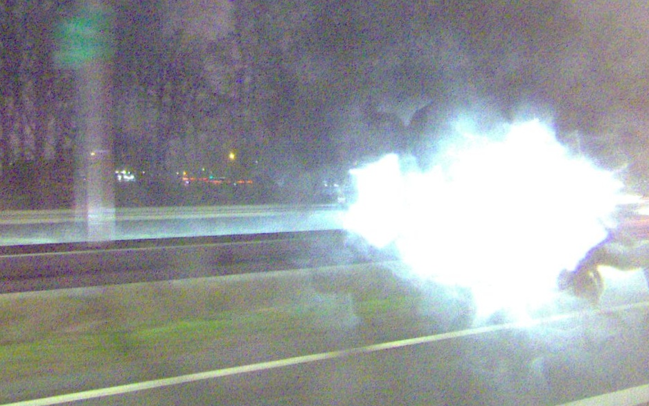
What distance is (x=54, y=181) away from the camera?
18444 millimetres

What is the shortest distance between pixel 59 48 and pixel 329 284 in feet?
11.9

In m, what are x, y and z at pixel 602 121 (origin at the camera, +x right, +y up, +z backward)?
(12.30, 3.55, -31.99)

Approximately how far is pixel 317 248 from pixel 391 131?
20607 mm

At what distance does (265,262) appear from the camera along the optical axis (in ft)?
22.6

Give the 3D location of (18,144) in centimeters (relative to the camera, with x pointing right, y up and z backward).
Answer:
(-876, 159, -1862)

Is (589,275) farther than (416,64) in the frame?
No

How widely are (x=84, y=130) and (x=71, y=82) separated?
455 millimetres

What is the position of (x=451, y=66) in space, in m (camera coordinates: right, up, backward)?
(6.05, 6.37, -33.46)

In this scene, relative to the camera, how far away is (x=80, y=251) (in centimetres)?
573

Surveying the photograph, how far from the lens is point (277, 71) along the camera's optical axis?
39.3m

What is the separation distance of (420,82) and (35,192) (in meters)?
14.3

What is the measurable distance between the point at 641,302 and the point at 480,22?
84.0ft

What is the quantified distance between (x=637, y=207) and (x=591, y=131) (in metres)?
22.2

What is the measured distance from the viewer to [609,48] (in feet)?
105

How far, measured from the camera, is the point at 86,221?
19.8 ft

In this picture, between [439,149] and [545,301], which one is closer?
[545,301]

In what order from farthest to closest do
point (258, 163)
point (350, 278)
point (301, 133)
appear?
point (301, 133)
point (258, 163)
point (350, 278)

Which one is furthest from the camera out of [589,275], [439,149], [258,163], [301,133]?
[439,149]

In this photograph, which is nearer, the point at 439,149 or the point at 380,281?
the point at 380,281

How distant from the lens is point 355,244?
25.3ft

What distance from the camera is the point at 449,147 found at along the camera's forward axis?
35212 mm

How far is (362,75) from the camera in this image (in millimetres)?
29303
